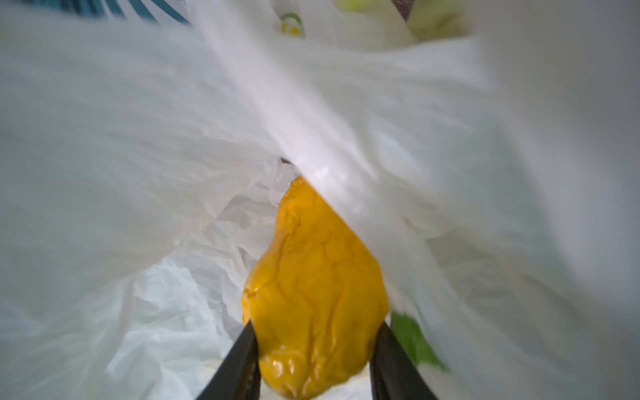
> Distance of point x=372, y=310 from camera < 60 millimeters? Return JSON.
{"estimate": false}
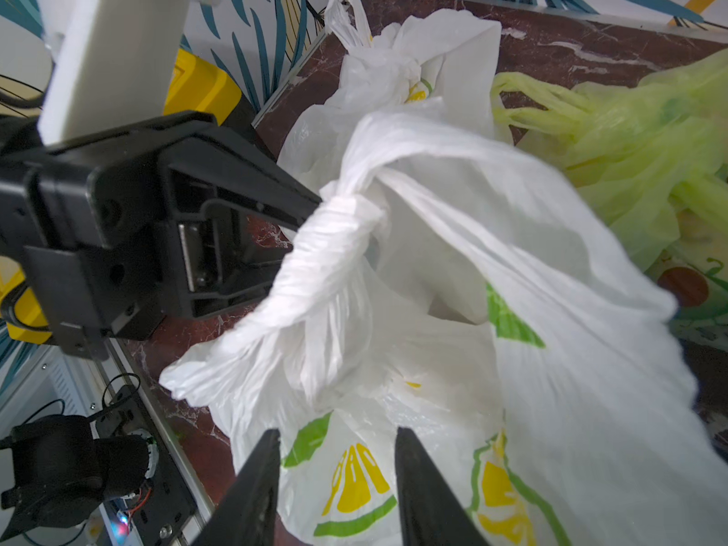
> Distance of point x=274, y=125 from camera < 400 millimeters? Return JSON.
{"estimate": false}
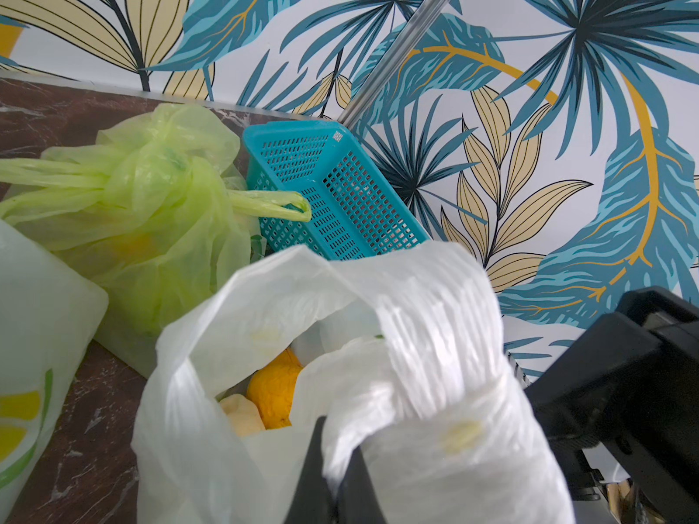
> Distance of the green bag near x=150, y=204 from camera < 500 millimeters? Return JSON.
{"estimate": true}
